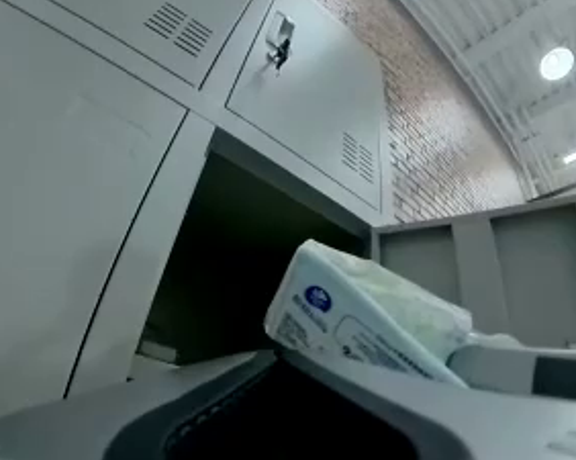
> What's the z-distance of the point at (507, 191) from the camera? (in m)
Maybe 3.145 m.
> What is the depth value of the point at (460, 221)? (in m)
It's 0.340 m away.
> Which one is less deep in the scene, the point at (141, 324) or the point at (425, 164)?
It looks like the point at (141, 324) is nearer.
